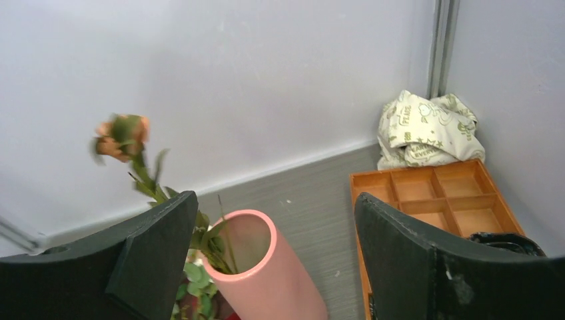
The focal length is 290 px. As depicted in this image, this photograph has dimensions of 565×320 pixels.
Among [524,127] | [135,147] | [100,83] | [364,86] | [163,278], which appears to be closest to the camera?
[163,278]

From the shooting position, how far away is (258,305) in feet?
1.039

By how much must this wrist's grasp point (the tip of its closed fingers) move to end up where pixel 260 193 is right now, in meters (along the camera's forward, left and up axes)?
(0.581, 0.043, -0.058)

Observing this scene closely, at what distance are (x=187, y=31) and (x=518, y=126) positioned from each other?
0.611m

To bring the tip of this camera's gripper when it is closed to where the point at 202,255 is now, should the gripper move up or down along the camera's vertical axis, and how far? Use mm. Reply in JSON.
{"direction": "down", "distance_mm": 82}

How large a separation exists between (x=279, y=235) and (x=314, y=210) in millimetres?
343

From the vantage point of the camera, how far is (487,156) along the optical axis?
585mm

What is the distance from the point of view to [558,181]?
1.439ft

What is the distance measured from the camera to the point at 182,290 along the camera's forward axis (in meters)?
0.590

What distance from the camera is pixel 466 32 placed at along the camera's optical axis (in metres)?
0.545

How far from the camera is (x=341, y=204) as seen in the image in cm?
64.4

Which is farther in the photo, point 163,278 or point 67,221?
point 67,221

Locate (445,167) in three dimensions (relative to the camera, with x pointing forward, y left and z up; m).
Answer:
(0.587, -0.341, -0.008)

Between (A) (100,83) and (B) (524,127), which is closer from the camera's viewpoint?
(B) (524,127)

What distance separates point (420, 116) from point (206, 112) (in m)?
0.455

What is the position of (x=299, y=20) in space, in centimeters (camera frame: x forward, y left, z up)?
(55.2, -3.9, 27.6)

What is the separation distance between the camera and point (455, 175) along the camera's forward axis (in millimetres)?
597

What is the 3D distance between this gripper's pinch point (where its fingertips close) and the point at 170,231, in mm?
54

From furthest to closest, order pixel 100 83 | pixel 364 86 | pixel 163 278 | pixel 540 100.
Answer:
pixel 364 86 > pixel 100 83 > pixel 540 100 > pixel 163 278

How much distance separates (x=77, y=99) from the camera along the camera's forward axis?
595 mm

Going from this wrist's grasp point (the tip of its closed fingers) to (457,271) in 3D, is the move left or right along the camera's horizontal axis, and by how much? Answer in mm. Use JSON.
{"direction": "right", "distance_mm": 43}

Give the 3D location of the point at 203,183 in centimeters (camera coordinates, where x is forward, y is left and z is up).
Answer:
(79.2, 20.8, -5.5)

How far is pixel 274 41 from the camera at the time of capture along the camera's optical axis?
57.2 centimetres

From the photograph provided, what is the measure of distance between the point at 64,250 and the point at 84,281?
15 mm

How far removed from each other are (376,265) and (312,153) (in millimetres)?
656

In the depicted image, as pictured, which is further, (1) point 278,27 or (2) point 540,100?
(1) point 278,27

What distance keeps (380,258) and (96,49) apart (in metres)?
0.629
